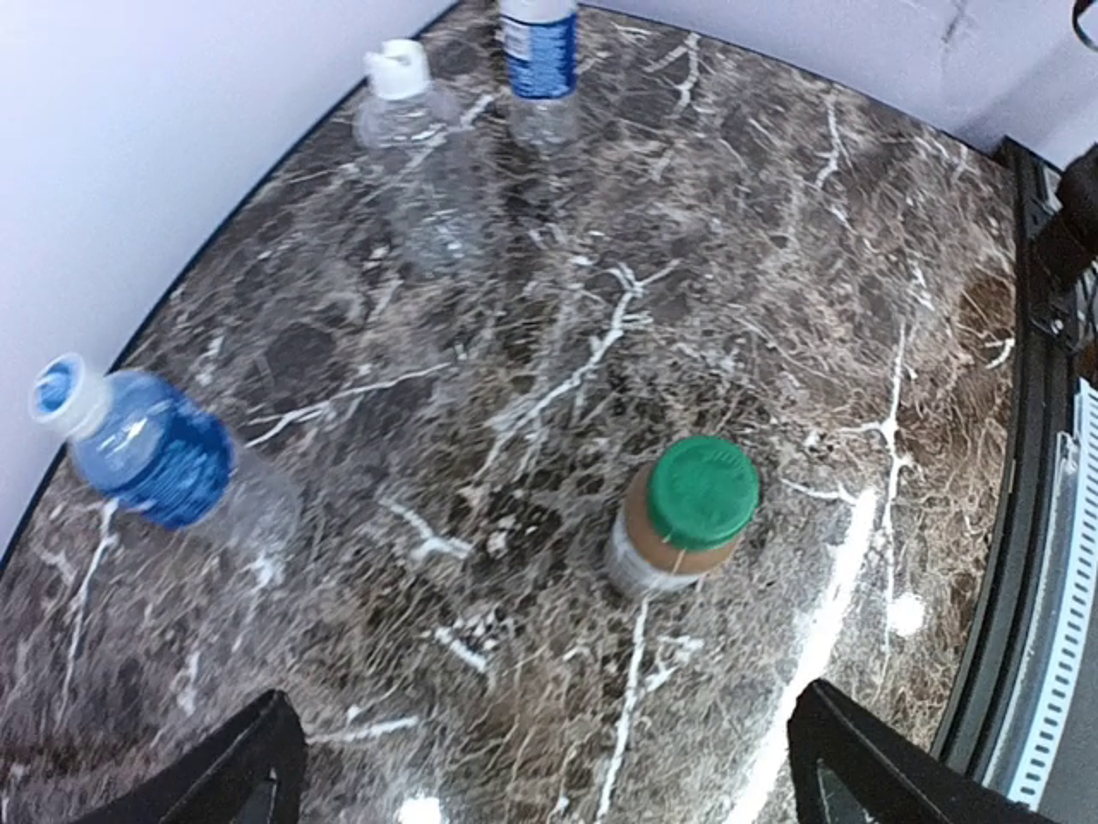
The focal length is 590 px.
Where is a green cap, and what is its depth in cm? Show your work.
Position in the image: (704, 484)
Opposite edges: (660, 535), (742, 452)
Apparent span = √((742 - 660)² + (535 - 452)²) = 117 px
Real span ≈ 4.1 cm
Depth = focal length × real span / apparent span = 590 × 4.1 / 117 = 20.7 cm
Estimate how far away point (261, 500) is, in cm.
32.9
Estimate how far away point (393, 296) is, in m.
0.442
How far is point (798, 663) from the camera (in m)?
0.320
